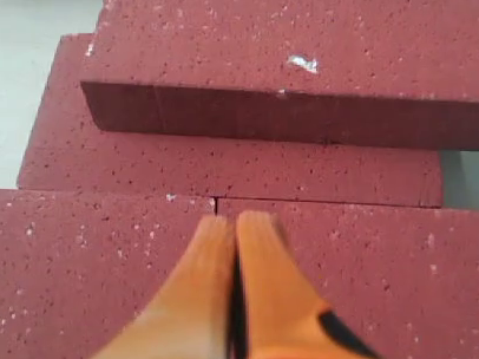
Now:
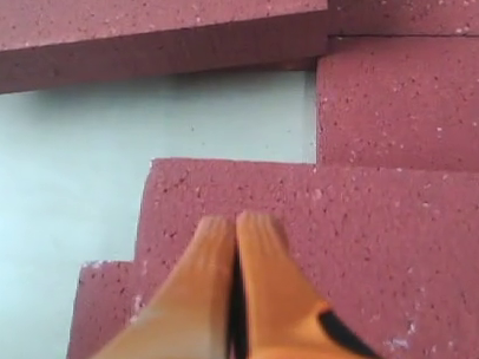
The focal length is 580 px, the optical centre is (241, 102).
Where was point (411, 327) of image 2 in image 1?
[284, 12]
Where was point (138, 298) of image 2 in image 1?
[110, 1]
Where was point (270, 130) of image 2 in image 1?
hidden
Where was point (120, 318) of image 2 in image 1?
[88, 65]
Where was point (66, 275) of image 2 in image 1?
[40, 85]
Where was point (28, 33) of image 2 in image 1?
out of view
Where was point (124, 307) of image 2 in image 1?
[91, 60]
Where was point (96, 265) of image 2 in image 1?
[72, 38]
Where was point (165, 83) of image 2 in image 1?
out of view
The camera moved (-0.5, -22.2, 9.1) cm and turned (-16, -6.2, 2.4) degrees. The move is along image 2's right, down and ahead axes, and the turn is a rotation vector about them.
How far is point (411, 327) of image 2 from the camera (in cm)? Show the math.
Match in image 1: (284, 12)
Lens distortion: small
With the camera's turn undone = (284, 12) rotated by (16, 6.2, -2.4) degrees = (347, -173)
Disparity in y = -173 - 327 = -500 px
Pixels from centre = -173 - 102 = -275 px
Depth = (focal length * move down - pixels from centre * move ahead) / disparity = (580 * (-22.2) - (-275) * 9.1) / (-500) = (-12876 - (-2502.5)) / (-500) = -10373.5 / (-500) = 20.7 cm
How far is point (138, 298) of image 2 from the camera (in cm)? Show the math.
Match in image 1: (110, 1)
Lens distortion: small
With the camera's turn undone = (110, 1) rotated by (16, 6.2, -2.4) degrees = (158, -171)
Disparity in y = -171 - 298 = -469 px
Pixels from centre = -171 - 102 = -273 px
Depth = (focal length * move down - pixels from centre * move ahead) / disparity = (580 * (-22.2) - (-273) * 9.1) / (-469) = (-12876 - (-2484.3)) / (-469) = -10391.7 / (-469) = 22.2 cm
